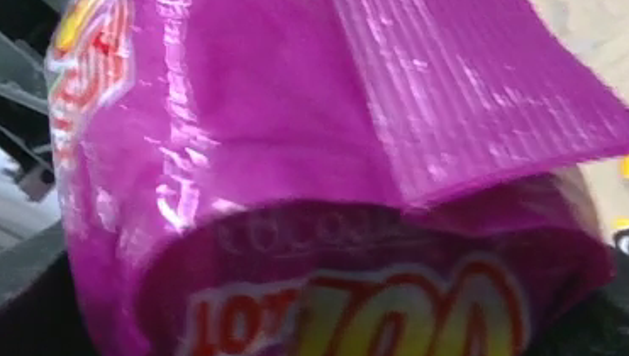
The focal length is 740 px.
Q1. What's the z-distance of pixel (x=214, y=94) from the camera? In centimeters, please.
A1. 7.7 cm

Q2. depth of pixel (x=521, y=133)
In centimeters, please.
A2. 7.5 cm

Q3. How far off is pixel (x=175, y=85) from whoever took this picture? In centimeters, please.
A3. 8.0 cm

Q4. Give the depth of pixel (x=63, y=355) relative to the camera. In centimeters, please.
A4. 9.5 cm

Q5. What's the z-distance of pixel (x=577, y=141) from the camera? In centimeters, please.
A5. 7.4 cm

